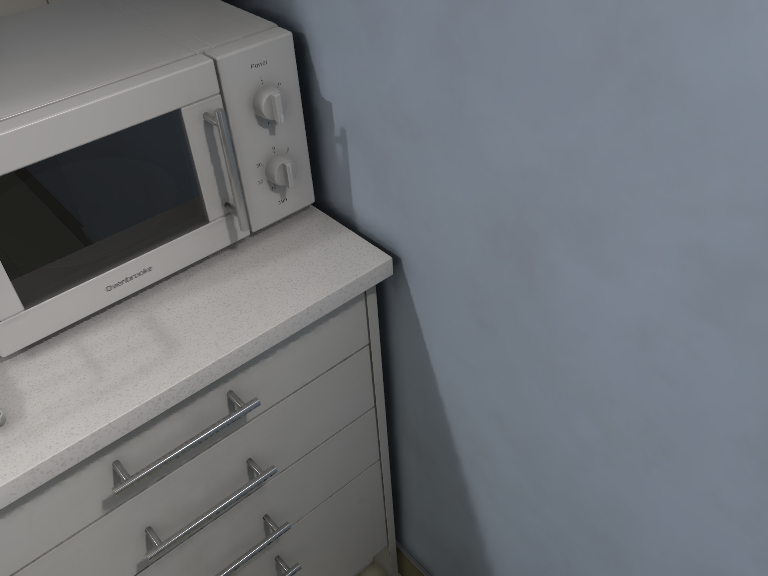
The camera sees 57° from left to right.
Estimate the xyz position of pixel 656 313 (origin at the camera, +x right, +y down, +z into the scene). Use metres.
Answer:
(0.256, 0.024, 0.669)

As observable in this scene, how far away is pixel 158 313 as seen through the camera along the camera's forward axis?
901mm

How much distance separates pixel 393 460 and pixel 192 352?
593 mm

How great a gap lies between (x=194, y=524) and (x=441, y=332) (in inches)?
16.44

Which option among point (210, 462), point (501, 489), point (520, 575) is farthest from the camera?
point (520, 575)

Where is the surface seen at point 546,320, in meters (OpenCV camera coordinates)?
(0.182, 0.036, 0.797)

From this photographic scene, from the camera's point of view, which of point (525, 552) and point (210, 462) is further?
point (525, 552)

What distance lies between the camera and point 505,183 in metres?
0.745

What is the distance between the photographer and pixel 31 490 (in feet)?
2.433

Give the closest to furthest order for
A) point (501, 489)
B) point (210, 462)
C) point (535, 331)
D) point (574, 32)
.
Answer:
point (574, 32) < point (535, 331) < point (210, 462) < point (501, 489)

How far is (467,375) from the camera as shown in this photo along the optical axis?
982 mm

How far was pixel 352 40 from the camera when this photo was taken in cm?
83.1

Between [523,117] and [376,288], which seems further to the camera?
[376,288]

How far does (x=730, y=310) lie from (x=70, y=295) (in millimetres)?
713

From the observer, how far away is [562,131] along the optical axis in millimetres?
654

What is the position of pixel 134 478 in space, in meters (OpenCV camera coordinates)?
(-0.291, 0.222, 0.833)

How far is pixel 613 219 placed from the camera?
25.83 inches

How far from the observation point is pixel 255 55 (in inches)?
34.17

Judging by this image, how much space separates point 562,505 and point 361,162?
52.8 centimetres

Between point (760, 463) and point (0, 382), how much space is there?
31.83 inches

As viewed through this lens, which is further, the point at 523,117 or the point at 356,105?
the point at 356,105

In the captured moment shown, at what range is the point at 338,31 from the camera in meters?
0.843

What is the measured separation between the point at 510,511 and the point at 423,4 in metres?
0.729
